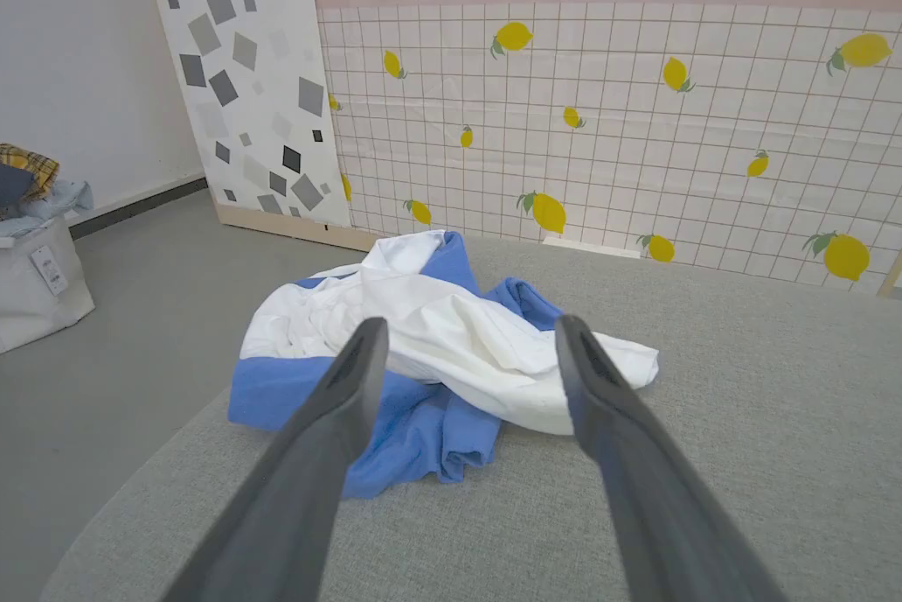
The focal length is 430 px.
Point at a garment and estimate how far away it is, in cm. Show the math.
Position in the image: (3, 154)
Edges: (1, 143), (48, 188)
Apparent span = sqrt((48 - 1)**2 + (188 - 143)**2) = 65 px
True span ~ 12.9 cm
Depth = focal length * true span / apparent span = 430 * 12.9 / 65 = 85.3 cm
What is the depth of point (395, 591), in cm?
20.3
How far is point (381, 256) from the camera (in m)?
0.39
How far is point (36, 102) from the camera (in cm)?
125.6
